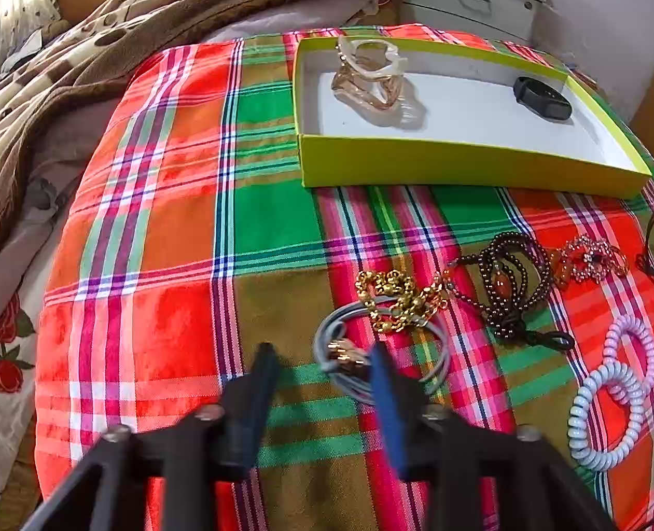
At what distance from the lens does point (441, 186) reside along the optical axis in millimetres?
170

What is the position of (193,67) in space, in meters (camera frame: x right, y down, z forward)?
(-0.129, -0.195, 0.248)

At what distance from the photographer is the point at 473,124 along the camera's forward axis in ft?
0.65

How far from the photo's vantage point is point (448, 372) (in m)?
0.12

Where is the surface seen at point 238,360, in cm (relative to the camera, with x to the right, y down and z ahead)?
(-3.6, 3.9, 12.3)

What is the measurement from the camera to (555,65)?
29.8cm

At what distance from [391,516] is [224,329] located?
4.08 inches

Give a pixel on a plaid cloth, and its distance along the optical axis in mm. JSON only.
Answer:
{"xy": [170, 224], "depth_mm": 157}

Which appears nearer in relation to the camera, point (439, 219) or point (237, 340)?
point (237, 340)

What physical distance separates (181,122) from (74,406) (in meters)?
0.20

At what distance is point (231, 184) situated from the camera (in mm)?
171

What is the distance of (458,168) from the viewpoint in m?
0.15

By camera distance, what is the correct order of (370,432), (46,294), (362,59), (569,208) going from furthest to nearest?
(362,59) > (569,208) > (46,294) > (370,432)

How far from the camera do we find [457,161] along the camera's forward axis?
0.15m

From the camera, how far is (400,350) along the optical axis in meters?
0.13

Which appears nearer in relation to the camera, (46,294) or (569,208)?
(46,294)

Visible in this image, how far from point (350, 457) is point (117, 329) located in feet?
0.39

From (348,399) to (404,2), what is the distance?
996 millimetres
